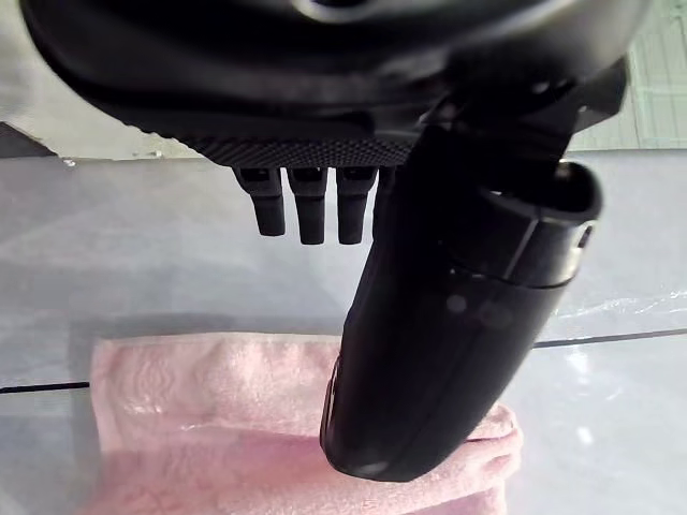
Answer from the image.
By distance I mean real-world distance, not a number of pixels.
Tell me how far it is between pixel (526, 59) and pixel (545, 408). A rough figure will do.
Roughly 0.40 m
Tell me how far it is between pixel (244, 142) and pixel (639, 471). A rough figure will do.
Roughly 0.50 m
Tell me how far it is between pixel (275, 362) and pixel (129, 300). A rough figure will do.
Roughly 0.17 m
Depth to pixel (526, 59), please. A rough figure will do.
Roughly 0.04 m
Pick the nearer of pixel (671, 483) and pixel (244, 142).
Pixel (244, 142)
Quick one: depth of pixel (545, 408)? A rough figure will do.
Roughly 0.35 m
